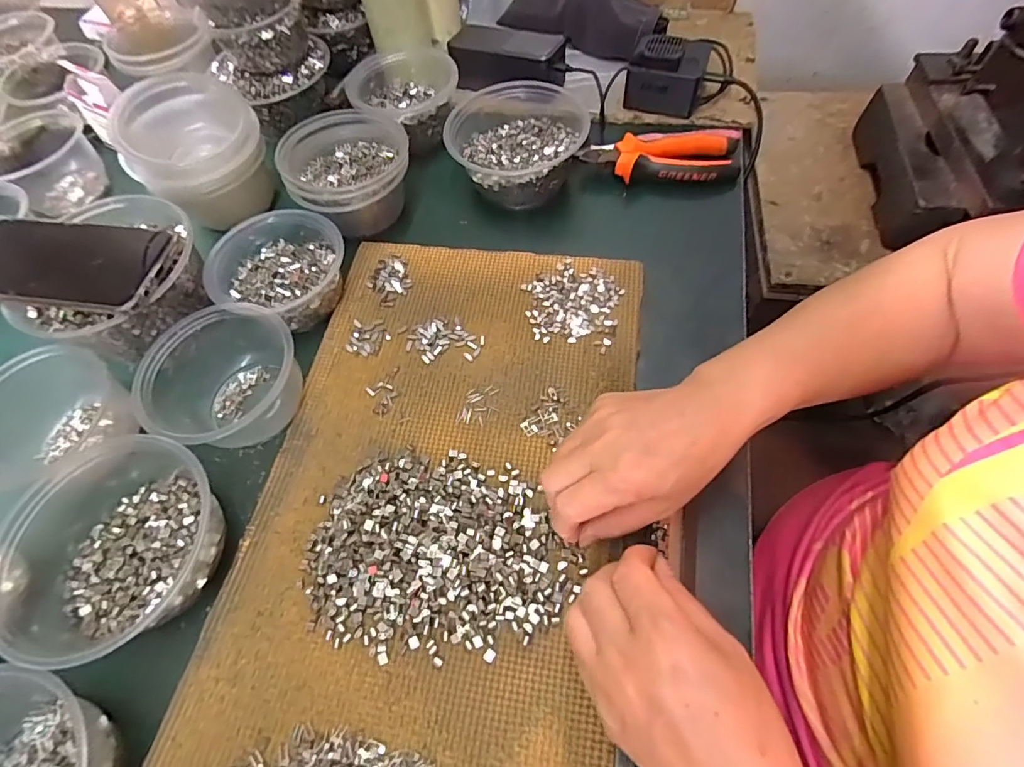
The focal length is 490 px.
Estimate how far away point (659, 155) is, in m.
0.490
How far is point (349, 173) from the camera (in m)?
0.440
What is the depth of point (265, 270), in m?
0.414
